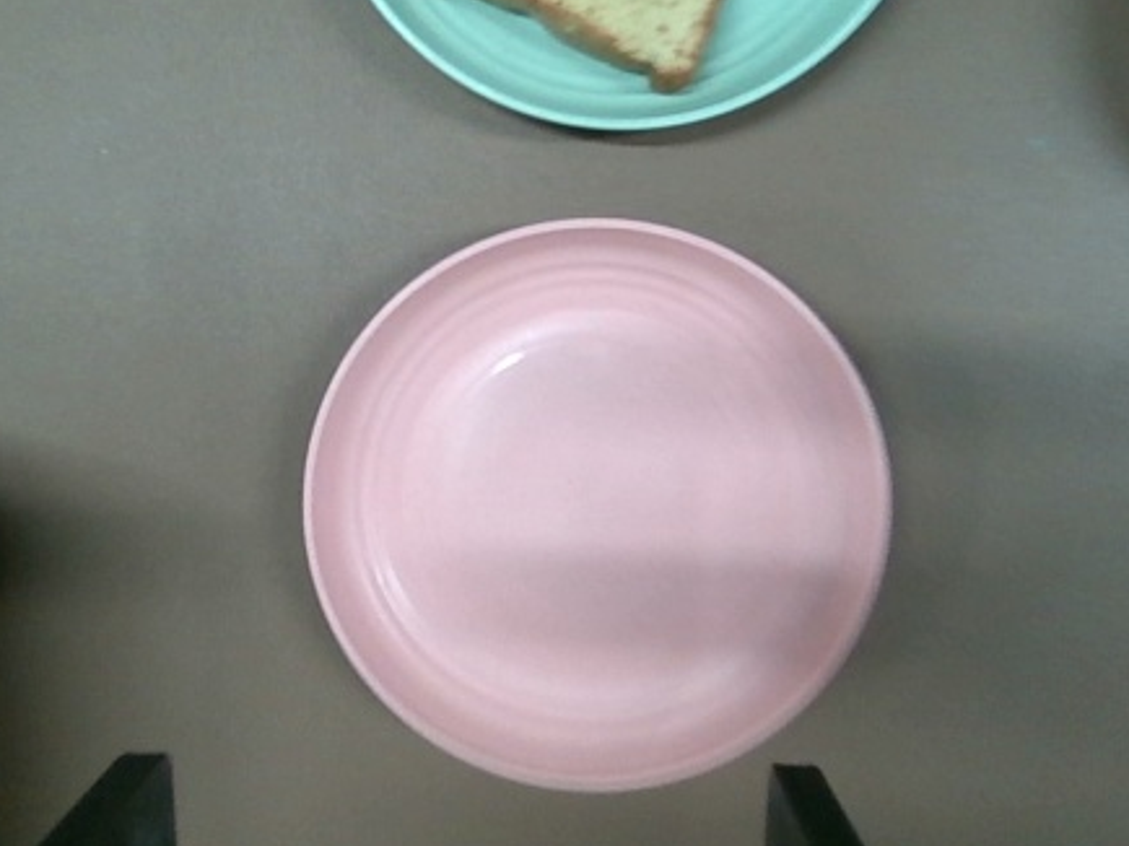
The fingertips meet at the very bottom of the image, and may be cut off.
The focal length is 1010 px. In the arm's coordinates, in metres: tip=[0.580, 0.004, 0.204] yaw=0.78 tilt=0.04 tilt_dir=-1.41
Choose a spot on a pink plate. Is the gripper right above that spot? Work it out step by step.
Pink plate: at (598, 509)
Going straight down, the gripper lands at: (522, 537)
Error right in the image ≈ 0.027 m
Error up in the image ≈ 0.010 m
Image right, in the arm's axes = (cos(yaw), sin(yaw)) = (cos(0.78), sin(0.78)) = (0.711, 0.703)
Image up, in the arm's axes = (-sin(yaw), cos(yaw)) = (-0.703, 0.711)
Move = error right × image right + error up × image up = 0.027 × (0.711, 0.703) + 0.010 × (-0.703, 0.711) = (0.012, 0.026) m
Goal = tip + move = (0.580, 0.004) + (0.012, 0.026) = (0.592, 0.030) m
Distance to move = √(0.012² + 0.026²) = 0.029 m
Lined up (within 0.02 m)? 0.029 ≥ 0.02, so no
